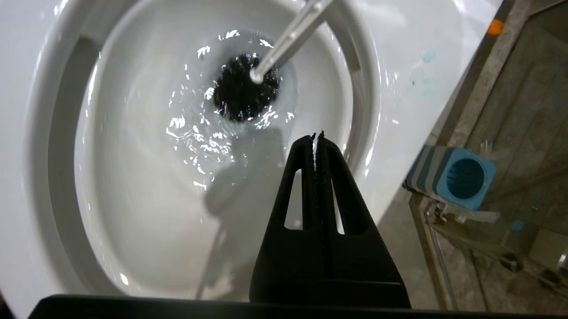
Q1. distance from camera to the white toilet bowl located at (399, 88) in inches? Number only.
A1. 10.5

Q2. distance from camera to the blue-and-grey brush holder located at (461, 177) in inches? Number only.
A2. 22.5

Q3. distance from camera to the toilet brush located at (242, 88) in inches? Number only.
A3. 16.0

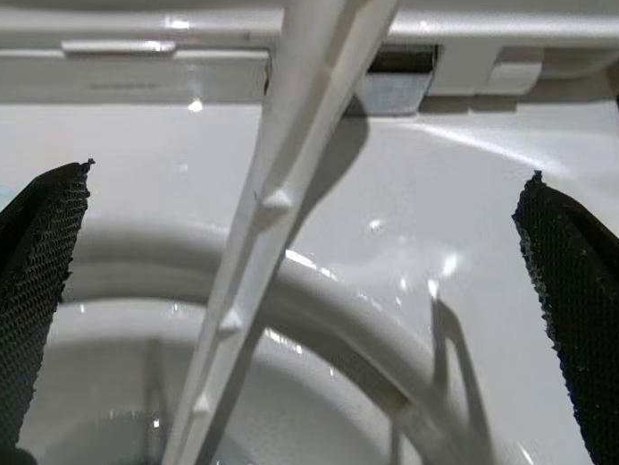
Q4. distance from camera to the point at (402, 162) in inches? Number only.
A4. 8.7

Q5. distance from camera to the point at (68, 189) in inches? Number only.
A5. 4.2

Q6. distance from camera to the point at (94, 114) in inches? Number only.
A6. 8.1

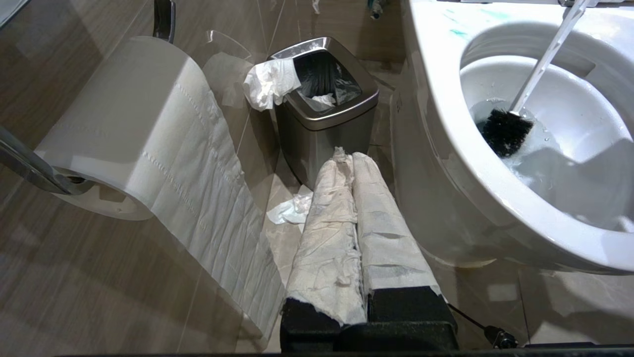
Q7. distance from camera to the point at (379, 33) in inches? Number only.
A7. 44.5

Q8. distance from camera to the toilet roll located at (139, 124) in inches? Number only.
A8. 7.3

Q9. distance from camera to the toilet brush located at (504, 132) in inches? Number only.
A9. 24.5

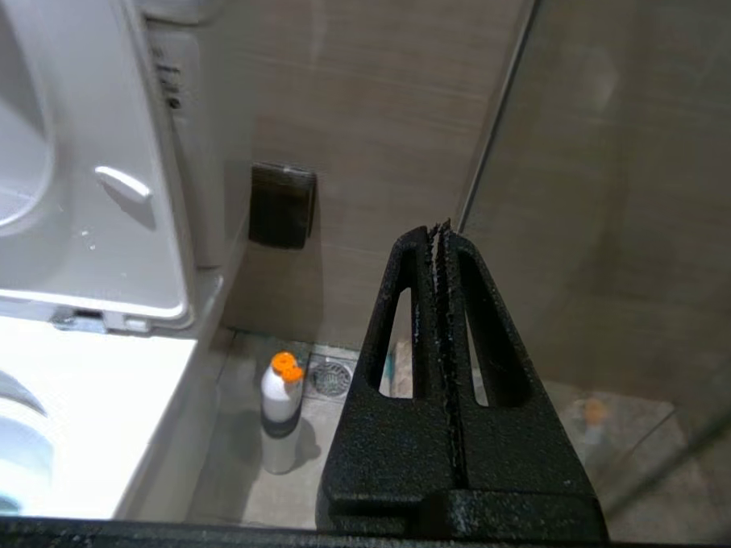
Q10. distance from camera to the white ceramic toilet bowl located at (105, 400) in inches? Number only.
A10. 19.1

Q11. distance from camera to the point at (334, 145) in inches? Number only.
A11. 28.7

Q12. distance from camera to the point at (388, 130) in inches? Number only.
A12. 27.8

